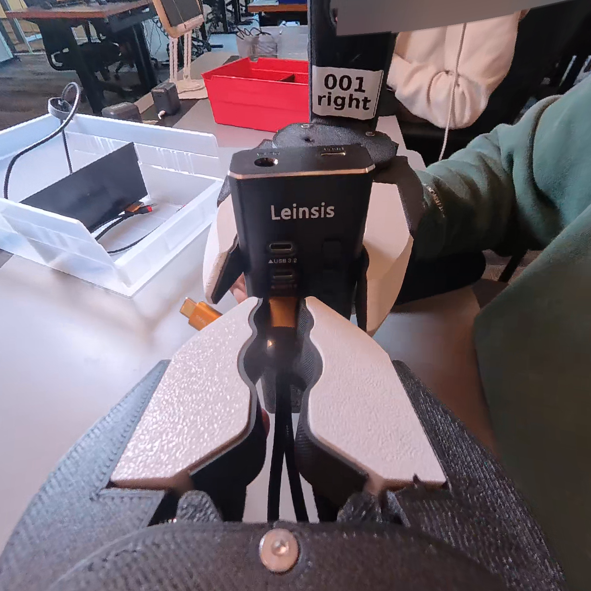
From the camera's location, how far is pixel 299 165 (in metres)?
0.115

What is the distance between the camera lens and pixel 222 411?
0.246ft

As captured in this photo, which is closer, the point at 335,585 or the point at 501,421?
the point at 335,585

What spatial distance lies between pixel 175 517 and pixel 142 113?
3.693 ft

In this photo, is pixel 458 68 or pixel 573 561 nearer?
pixel 573 561

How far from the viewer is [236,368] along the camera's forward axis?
90 millimetres

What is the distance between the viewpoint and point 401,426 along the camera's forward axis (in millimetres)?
73

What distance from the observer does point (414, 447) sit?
68 mm

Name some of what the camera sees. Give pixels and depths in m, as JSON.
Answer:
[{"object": "white bin", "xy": [162, 260], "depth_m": 0.372}, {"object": "red bin", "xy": [254, 97], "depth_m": 0.776}, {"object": "hub", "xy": [300, 210], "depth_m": 0.119}, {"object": "orange USB plug", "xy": [281, 313], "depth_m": 0.140}]

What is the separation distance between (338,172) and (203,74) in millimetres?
859

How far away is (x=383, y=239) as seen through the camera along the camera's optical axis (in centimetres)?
15.1

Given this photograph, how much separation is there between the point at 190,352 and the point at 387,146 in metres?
0.168

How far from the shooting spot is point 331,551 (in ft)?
0.152

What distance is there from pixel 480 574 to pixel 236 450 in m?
0.046

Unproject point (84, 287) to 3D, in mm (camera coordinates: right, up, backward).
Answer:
(-246, 8, -366)

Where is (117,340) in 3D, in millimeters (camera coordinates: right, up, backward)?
(-178, -46, -310)

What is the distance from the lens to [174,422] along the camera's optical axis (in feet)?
0.233

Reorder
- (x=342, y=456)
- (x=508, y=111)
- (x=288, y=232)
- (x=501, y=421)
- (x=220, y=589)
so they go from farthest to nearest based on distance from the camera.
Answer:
(x=508, y=111) → (x=501, y=421) → (x=288, y=232) → (x=342, y=456) → (x=220, y=589)
